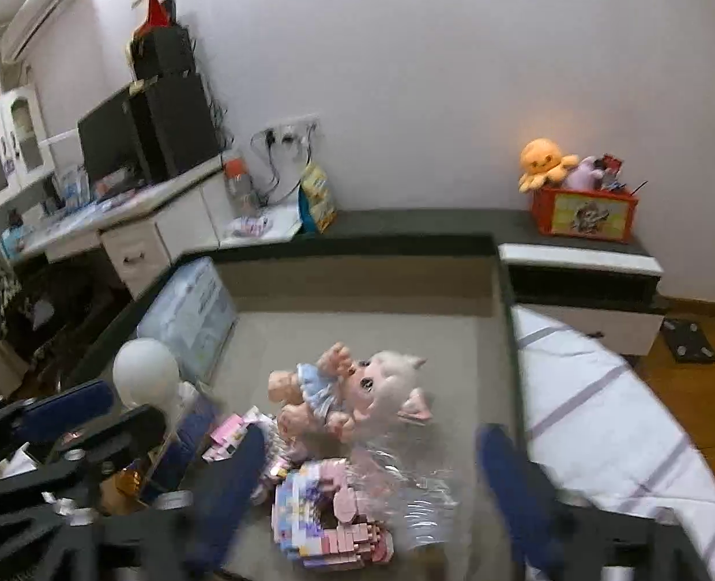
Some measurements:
Prompt: please estimate depth for point x=458, y=274
No need to be exact. Say it as you would aloud.
Response: twenty-four centimetres

Prompt: Depth of point x=464, y=429 from the viewer? No need to be exact. Say it as you would aloud.
Response: seventeen centimetres

Prompt: Length of the straight line joining point x=299, y=285 and point x=381, y=545? No need to be exact. Say it as you would aloud.
Response: twenty-one centimetres

